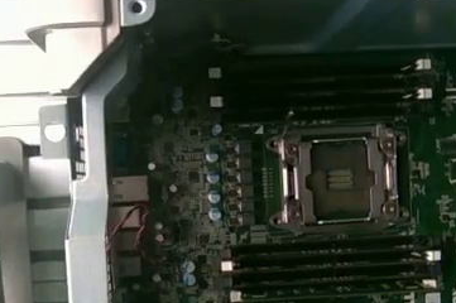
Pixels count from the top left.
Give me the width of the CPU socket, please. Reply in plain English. Somewhere near 84 mm.
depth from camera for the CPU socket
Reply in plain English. Close to 361 mm.
